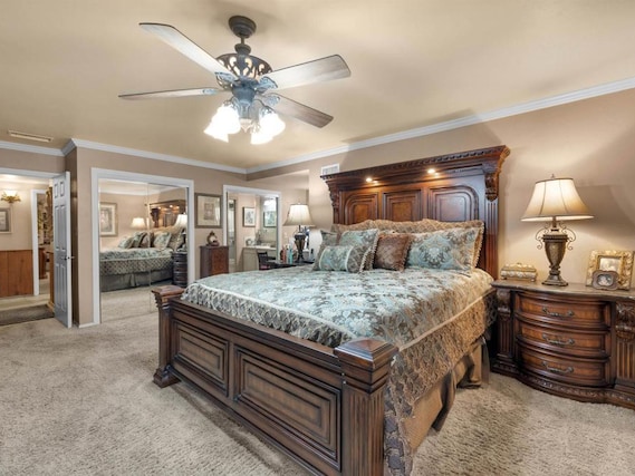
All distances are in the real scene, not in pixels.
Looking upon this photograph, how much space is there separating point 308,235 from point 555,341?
3.34 metres

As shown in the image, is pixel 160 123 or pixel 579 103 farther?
pixel 160 123

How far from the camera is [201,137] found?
13.2 feet

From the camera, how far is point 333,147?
14.5ft

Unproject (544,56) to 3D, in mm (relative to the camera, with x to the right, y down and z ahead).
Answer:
(1555, -1247, 2110)

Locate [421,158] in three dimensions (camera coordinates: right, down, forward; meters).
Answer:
(1.18, -0.90, 3.54)

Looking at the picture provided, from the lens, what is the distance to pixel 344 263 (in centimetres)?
287

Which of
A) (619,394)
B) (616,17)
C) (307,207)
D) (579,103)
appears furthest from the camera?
(307,207)

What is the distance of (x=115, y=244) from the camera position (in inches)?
239

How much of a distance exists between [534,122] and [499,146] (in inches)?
15.6

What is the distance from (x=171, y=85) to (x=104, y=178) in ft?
8.37

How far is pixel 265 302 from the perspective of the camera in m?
1.85

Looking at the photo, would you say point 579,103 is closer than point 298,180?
Yes

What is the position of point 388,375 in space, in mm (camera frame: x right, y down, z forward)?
(283, 540, 1237)

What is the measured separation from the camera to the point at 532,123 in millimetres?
2866

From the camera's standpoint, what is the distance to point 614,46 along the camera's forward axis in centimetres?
198

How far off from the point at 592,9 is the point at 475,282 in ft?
6.01

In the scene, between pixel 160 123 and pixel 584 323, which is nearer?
pixel 584 323

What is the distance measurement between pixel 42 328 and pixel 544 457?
5.32m

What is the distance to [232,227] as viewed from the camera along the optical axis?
7.29 meters

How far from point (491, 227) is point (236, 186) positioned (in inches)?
172

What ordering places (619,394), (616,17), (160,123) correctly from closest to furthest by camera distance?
(616,17) < (619,394) < (160,123)

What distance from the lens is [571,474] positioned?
4.97 ft
